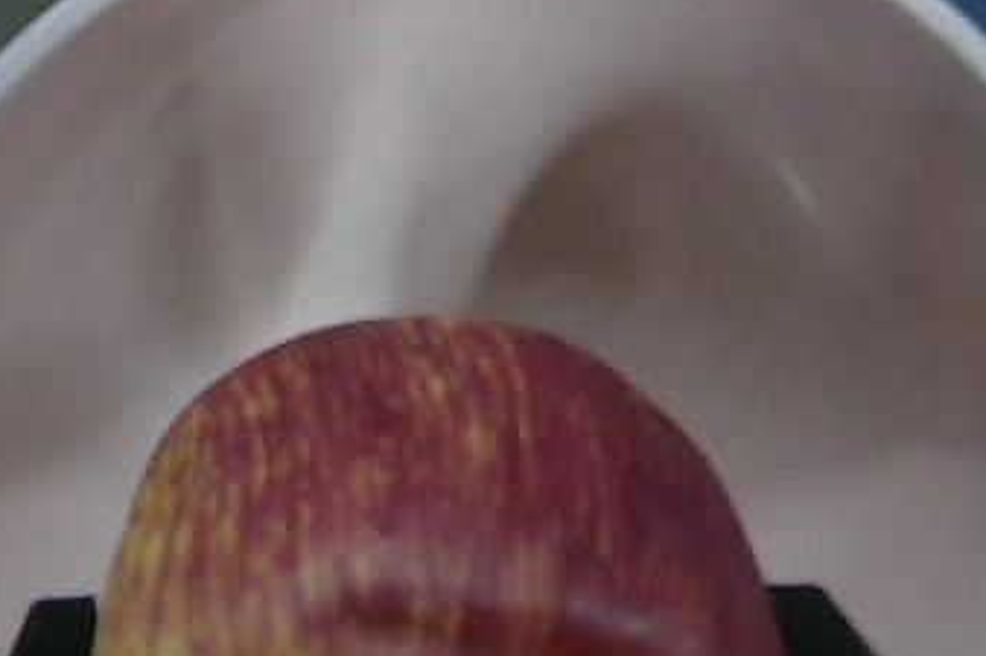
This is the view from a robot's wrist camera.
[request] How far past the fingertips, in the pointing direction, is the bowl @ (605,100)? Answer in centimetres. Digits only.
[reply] 5.6
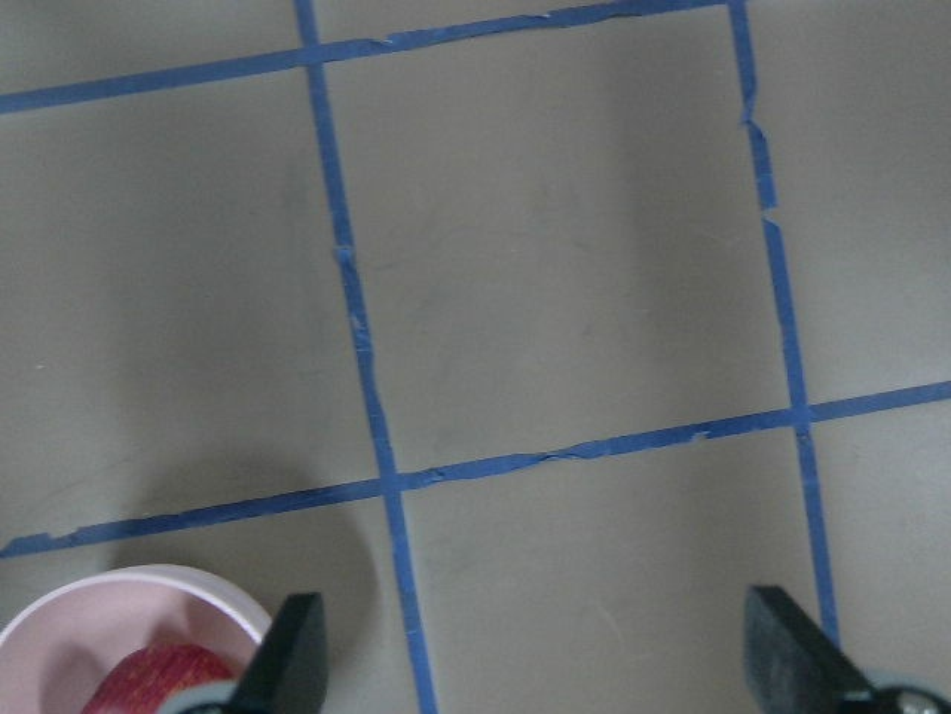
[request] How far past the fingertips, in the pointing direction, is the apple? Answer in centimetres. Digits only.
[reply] 17.1
